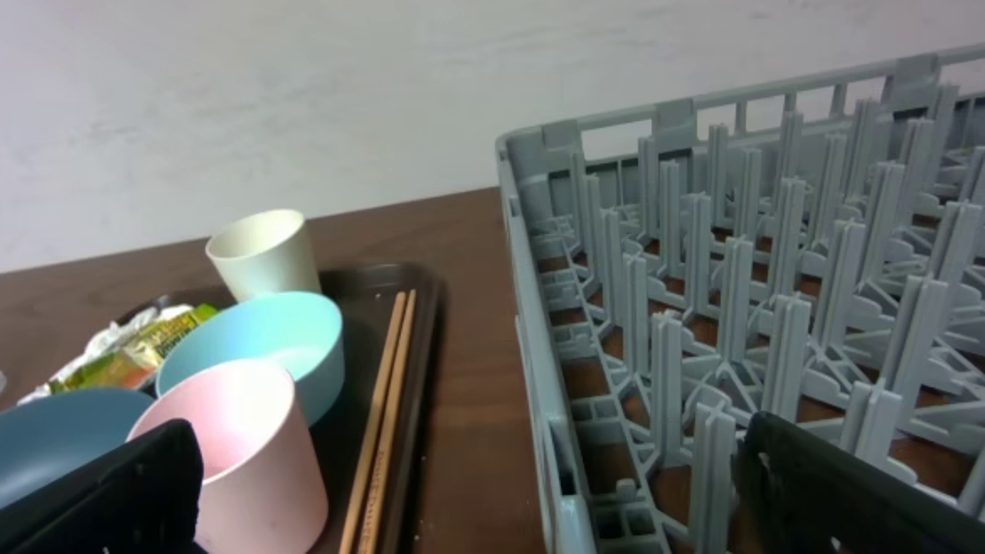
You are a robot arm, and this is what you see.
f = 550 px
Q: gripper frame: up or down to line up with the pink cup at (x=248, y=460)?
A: You'd move down.
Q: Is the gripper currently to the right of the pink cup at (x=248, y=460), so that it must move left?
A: yes
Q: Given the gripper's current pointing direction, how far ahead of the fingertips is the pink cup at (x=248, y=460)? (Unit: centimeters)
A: That'd be 9 cm.
